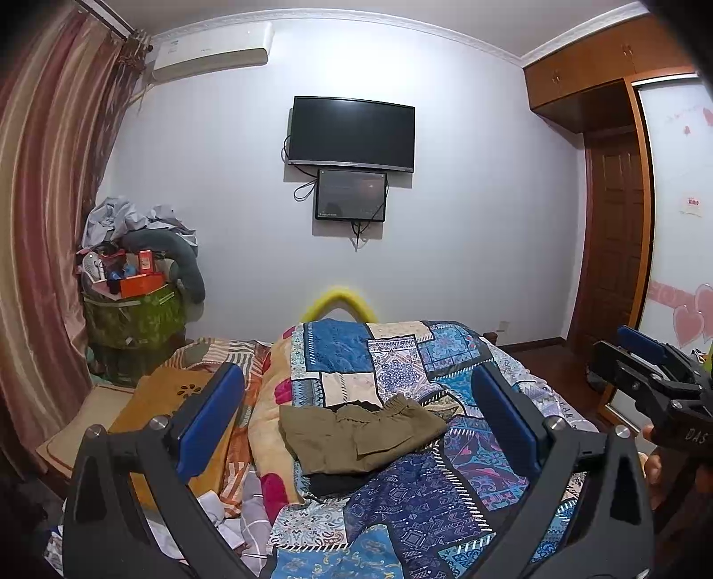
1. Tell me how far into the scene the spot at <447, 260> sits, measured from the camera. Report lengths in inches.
67.7in
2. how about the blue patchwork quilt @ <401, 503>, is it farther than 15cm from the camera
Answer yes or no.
yes
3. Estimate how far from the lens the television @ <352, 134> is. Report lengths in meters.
1.375m
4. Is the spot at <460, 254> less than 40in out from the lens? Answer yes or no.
no
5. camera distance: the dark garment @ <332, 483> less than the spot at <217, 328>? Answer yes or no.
yes
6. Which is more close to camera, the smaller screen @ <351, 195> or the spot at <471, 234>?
the smaller screen @ <351, 195>
